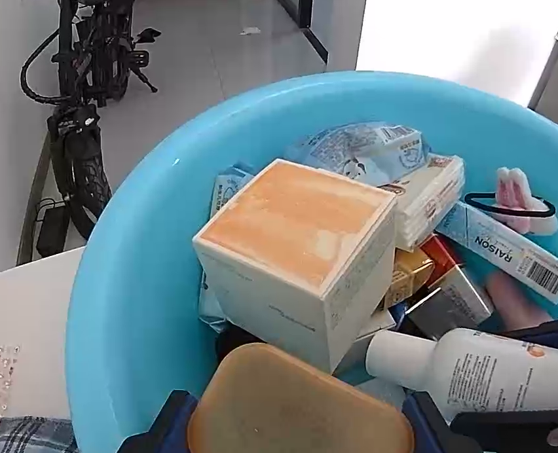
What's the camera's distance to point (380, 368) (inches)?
Estimated at 6.3 inches.
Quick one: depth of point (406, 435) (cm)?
It's roughly 9.2 centimeters from the lens.
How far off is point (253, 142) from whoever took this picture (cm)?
Estimated at 20.8 centimeters.
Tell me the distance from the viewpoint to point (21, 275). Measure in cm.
I'd say 28.0 centimeters.
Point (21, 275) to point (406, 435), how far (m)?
Around 0.309 meters.
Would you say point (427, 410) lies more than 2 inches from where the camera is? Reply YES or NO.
YES
